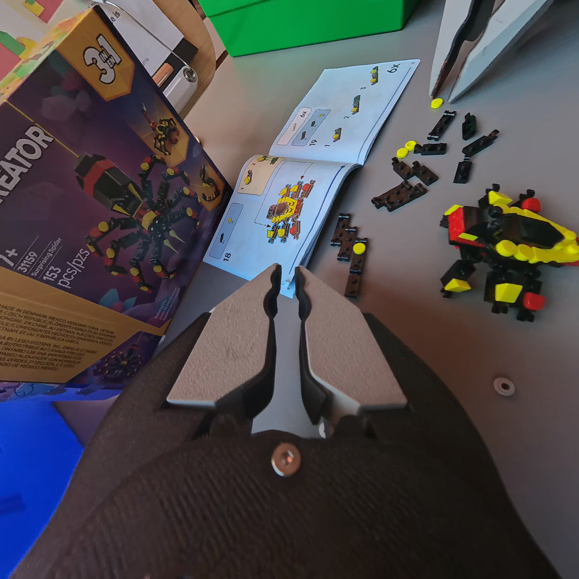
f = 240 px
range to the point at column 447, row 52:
18 centimeters
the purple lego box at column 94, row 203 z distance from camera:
15 centimeters
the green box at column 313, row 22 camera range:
29 centimeters
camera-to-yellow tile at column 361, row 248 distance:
17 centimeters
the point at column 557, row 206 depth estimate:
14 centimeters
